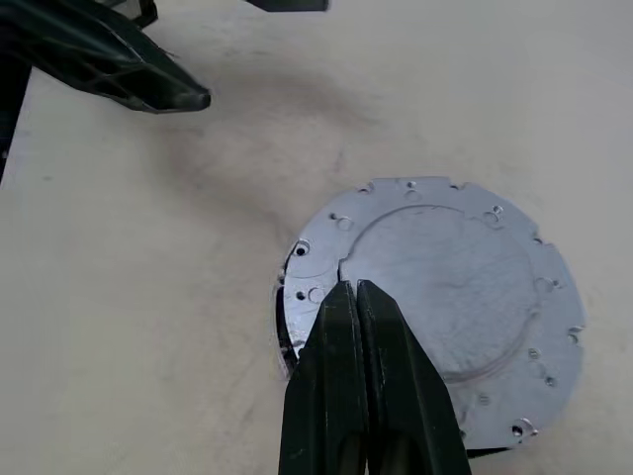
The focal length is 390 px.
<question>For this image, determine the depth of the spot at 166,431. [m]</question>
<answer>0.124 m</answer>
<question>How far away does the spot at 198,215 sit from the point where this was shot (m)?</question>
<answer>0.170 m</answer>
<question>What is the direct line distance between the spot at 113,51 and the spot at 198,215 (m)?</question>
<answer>0.077 m</answer>
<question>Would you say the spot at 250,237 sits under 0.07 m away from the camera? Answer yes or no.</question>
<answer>No</answer>
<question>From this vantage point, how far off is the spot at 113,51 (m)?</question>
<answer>0.106 m</answer>
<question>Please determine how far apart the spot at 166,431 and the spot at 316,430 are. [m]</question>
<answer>0.087 m</answer>
